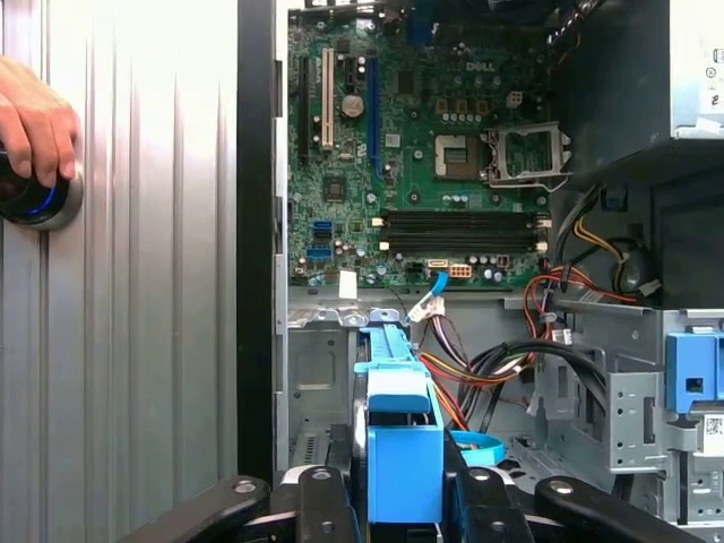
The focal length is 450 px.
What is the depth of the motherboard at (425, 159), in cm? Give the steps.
True size ~ 22.2 cm
Opposite edges: (423, 284), (428, 43)
Apparent size = sqrt((428 - 423)**2 + (284 - 43)**2) = 241 px
Distance from the camera = focal length * true size / apparent size = 450 * 22.2 / 241 = 41.5 cm
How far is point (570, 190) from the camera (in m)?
0.43
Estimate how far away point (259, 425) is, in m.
0.24
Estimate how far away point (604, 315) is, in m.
0.33
